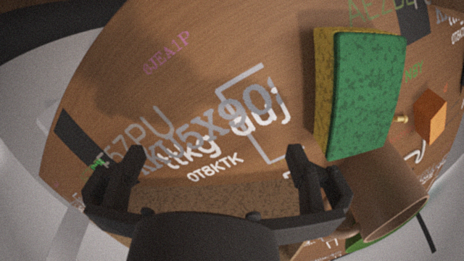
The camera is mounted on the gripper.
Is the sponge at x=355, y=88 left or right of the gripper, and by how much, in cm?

right 8.1

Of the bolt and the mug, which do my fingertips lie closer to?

mug

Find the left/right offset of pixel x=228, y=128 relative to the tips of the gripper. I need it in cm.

right 0.9

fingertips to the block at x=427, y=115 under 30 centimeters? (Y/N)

Y

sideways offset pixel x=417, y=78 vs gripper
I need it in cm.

right 19.7

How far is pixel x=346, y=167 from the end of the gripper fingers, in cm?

14.1

